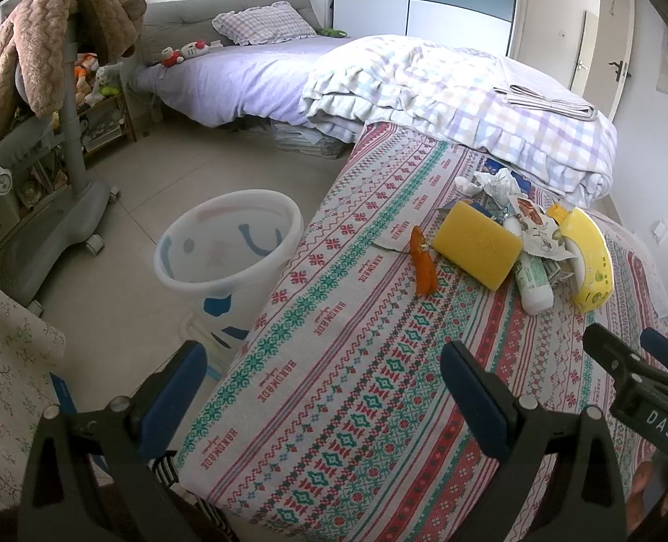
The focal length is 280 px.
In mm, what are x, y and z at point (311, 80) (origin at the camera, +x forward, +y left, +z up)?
(546, 49, 446)

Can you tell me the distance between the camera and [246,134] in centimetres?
112.1

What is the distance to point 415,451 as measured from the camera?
0.551 feet

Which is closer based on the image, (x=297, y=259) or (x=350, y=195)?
(x=297, y=259)

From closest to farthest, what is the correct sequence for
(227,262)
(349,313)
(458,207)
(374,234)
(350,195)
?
1. (349,313)
2. (458,207)
3. (374,234)
4. (350,195)
5. (227,262)

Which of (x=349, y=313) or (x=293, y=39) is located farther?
(x=293, y=39)

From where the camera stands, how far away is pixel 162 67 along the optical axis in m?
0.871

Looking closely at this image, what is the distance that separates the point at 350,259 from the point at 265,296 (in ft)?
0.304

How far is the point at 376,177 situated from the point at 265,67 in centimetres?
61.1

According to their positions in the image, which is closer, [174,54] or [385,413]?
[385,413]

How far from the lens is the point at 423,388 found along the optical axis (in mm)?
200

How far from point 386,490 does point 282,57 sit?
961mm

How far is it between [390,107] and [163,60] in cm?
115.6

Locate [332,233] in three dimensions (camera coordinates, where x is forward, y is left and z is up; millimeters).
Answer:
(302, 1, 41)

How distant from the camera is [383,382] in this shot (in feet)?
0.665

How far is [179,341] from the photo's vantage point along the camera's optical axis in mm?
523

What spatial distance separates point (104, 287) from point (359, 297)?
2.383ft

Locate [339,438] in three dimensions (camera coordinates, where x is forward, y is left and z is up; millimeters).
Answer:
(174, -5, -119)

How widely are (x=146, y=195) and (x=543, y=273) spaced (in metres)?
1.124

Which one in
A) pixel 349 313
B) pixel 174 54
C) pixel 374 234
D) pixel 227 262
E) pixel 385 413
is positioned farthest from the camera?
pixel 174 54

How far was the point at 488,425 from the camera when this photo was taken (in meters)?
0.068

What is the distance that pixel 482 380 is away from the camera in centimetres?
7.9

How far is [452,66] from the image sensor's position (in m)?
0.436
